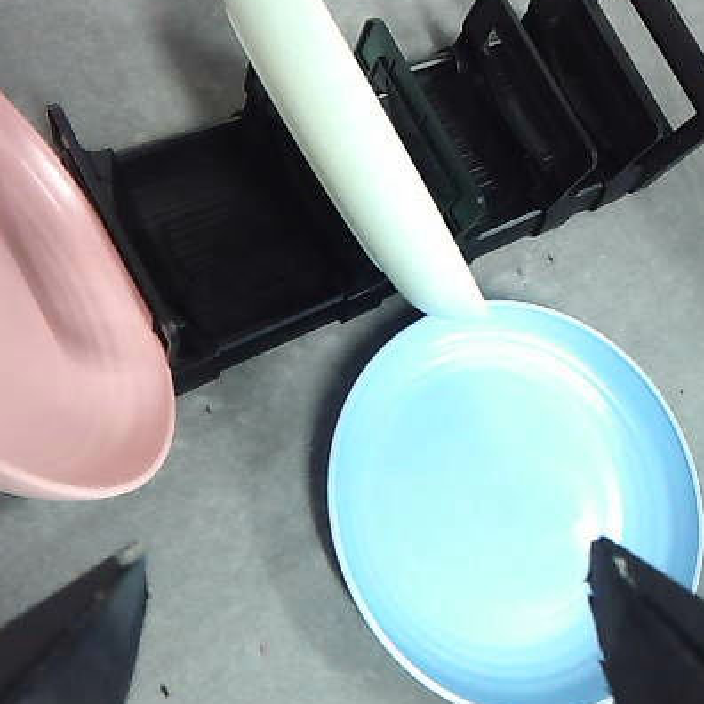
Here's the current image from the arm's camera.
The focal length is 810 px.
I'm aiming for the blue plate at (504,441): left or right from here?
right
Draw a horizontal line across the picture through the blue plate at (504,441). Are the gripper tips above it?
no
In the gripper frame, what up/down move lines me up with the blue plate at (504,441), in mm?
112 mm down
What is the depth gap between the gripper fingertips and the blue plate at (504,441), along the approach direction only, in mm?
280 mm
